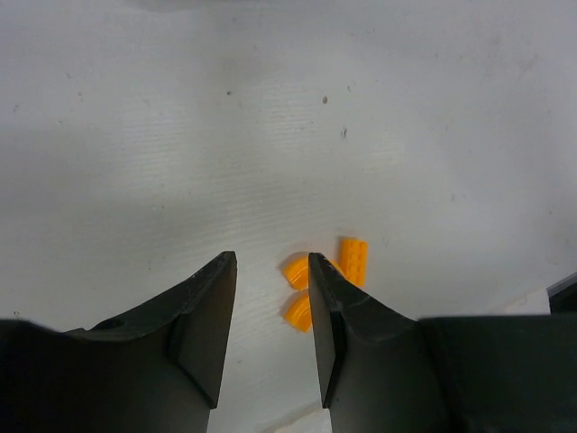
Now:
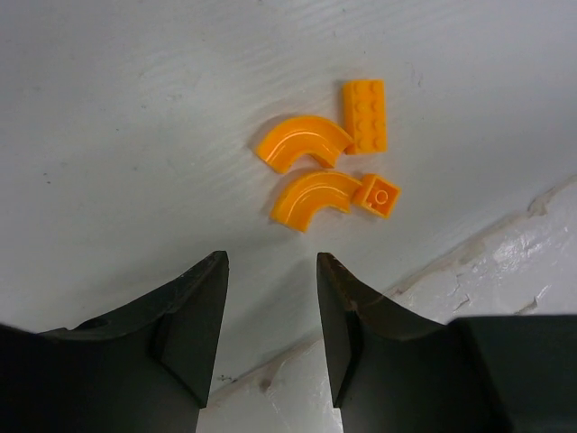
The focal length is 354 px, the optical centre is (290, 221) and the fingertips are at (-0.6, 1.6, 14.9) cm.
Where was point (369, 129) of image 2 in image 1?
[355, 271]
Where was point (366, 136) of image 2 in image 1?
[353, 275]
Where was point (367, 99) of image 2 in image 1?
[357, 252]
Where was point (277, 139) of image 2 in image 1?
[300, 267]
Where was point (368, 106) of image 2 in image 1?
[357, 257]
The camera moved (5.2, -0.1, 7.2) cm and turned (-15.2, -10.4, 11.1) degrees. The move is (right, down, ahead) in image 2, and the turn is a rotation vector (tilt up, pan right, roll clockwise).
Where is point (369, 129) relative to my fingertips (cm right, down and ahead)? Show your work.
Same point in image 1: (355, 271)
Lens distortion: small
With the camera's turn undone = (355, 271) rotated by (15.2, 10.4, -11.1) degrees = (424, 156)
Disparity in x = 424 − 369 = 55 px
Pixels from centre = 424 − 290 = 134 px
Depth = (focal length × move right − pixels from centre × move ahead) / disparity = (354 × 5.2 − 134 × 7.2) / 55 = (1840.8 − 964.8) / 55 = 876 / 55 = 15.9 cm
Right of the camera = (x − centre x) × depth / focal length = (369 − 290) × 15.9 / 354 = 3.5 cm
Down from the camera = (y − centre y) × depth / focal length = (129 − 221) × 15.9 / 354 = -4.1 cm
From the fingertips = (right, down, depth) − fingertips = (3.5, -4.1, 15.9) − (-0.6, 1.6, 14.9) = (4.1, -5.7, 1.0) cm
Between the fingers? no
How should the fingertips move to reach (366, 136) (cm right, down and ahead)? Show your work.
Same point in image 1: (353, 275)
Lens distortion: small
With the camera's turn undone = (353, 275) rotated by (15.2, 10.4, -11.1) degrees = (423, 161)
Disparity in x = 423 − 366 = 57 px
Pixels from centre = 423 − 290 = 133 px
Depth = (focal length × move right − pixels from centre × move ahead) / disparity = (354 × 5.2 − 133 × 7.2) / 57 = (1840.8 − 957.6) / 57 = 883.2 / 57 = 15.5 cm
Right of the camera = (x − centre x) × depth / focal length = (366 − 290) × 15.5 / 354 = 3.3 cm
Down from the camera = (y − centre y) × depth / focal length = (136 − 221) × 15.5 / 354 = -3.7 cm
From the fingertips = (right, down, depth) − fingertips = (3.3, -3.7, 15.5) − (-0.6, 1.6, 14.9) = (3.9, -5.3, 0.6) cm
Between the fingers? no
